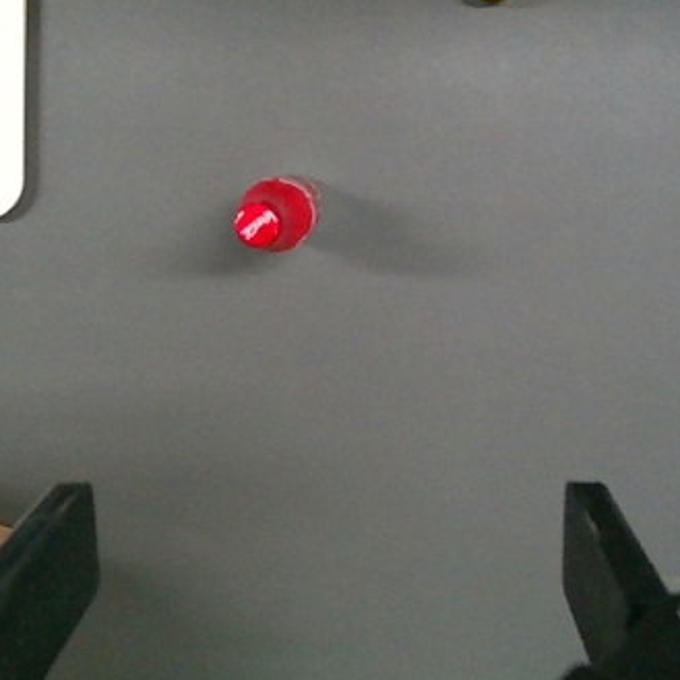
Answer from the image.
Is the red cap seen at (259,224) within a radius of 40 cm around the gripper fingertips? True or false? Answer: true
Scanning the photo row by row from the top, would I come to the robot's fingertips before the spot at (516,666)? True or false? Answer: true
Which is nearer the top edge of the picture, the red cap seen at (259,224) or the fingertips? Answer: the red cap seen at (259,224)
